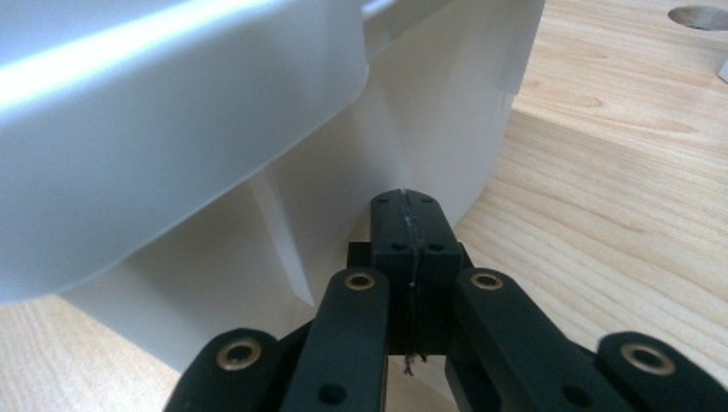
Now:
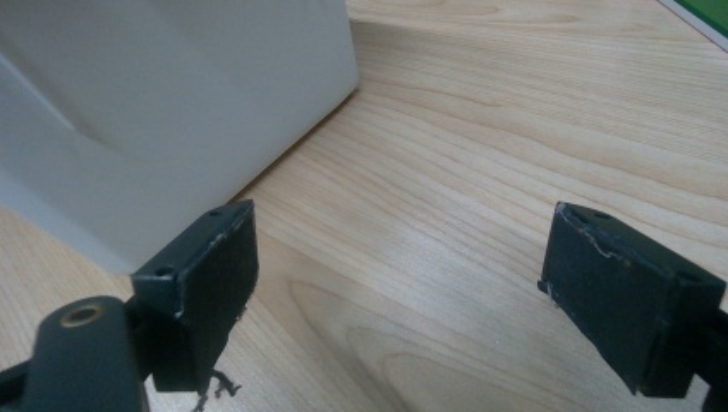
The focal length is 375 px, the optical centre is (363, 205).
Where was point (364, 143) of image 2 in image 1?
[500, 260]
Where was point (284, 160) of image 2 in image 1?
hidden
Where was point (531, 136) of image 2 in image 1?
[690, 278]
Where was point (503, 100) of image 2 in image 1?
[644, 224]
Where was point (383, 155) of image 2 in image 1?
[526, 280]
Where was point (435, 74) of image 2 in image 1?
[556, 178]
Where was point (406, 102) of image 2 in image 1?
[532, 210]
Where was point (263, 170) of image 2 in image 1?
hidden
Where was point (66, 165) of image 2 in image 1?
hidden
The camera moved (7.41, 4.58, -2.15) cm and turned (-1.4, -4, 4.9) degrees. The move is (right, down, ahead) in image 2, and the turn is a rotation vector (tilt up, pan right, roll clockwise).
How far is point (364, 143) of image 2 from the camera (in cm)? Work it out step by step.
In image 1: (500, 260)
Lens distortion: small
With the camera's turn undone = (500, 260) rotated by (1.4, 4, -4.9) degrees = (534, 239)
Parallax in x = 534 - 364 = 170 px
Pixels from centre = 534 - 363 = 171 px
Depth = (focal length * move right - pixels from centre * move ahead) / parallax = (375 * 7.41 - 171 * (-2.15)) / 170 = (2778.75 - (-367.65)) / 170 = 3146.4 / 170 = 18.5 cm
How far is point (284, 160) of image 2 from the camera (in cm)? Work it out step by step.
In image 1: hidden, so can't triangulate
Depth by eye ~ 18.8 cm
